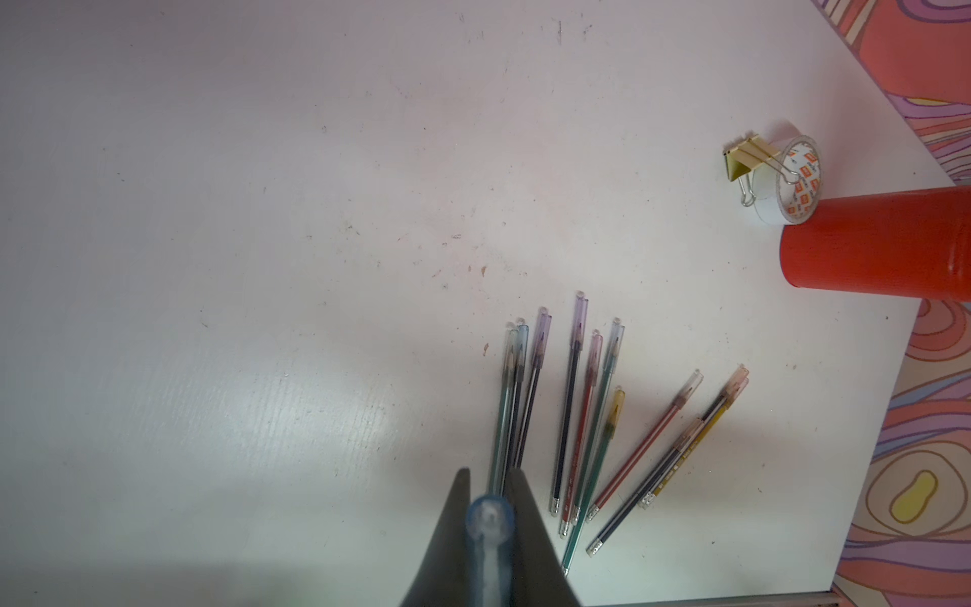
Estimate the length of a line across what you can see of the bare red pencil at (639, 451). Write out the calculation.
Real size ≈ 20.4 cm
Edges: (587, 519), (700, 373)
Size in pixels = √((700 − 587)² + (519 − 373)²) = 185 px
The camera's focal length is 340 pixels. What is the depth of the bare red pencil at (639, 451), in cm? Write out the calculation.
Distance = focal length × real size ÷ size in pixels = 340 × 20.4 ÷ 185 = 37.5 cm
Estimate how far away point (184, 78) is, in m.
0.203
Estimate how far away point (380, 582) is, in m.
0.287
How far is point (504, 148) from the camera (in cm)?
28.1
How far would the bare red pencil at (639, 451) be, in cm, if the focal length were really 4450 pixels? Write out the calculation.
Distance = focal length × real size ÷ size in pixels = 4450 × 20.4 ÷ 185 = 490.7 cm
